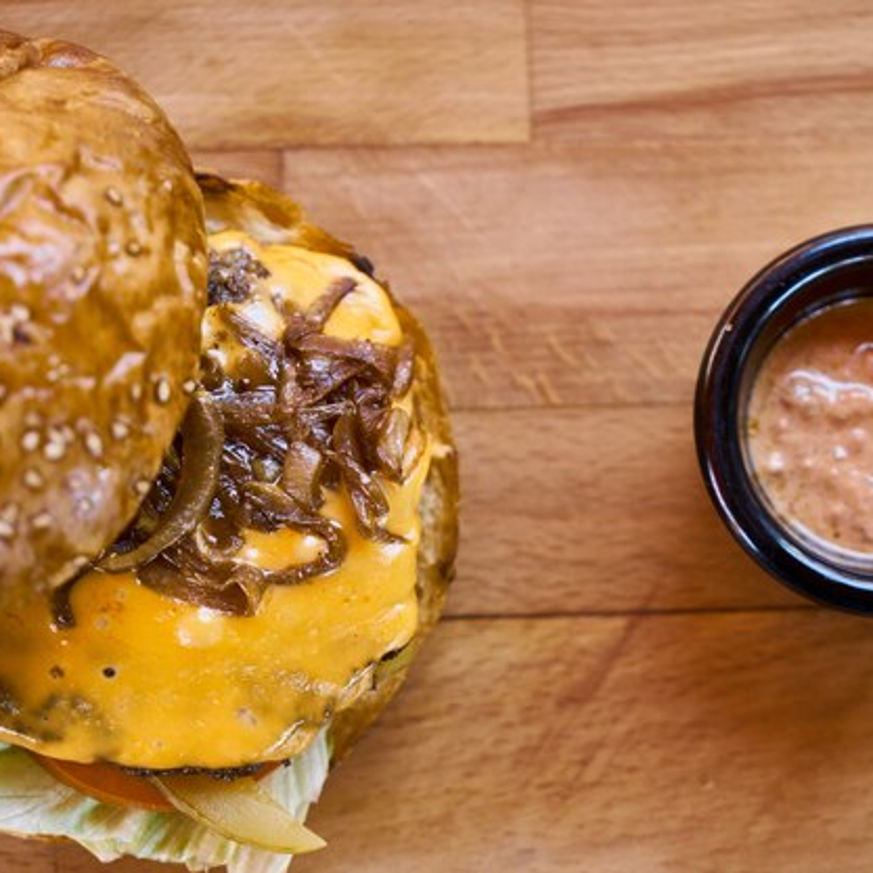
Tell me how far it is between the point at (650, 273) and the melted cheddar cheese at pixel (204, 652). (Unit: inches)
4.9 in
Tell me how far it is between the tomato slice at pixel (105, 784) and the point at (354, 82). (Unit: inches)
5.8 in
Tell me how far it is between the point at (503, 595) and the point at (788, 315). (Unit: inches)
3.1 in
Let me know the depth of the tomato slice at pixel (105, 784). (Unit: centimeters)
37.8 cm
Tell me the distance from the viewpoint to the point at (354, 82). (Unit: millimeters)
422 mm
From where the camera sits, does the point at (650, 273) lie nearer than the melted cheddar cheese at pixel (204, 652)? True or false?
false
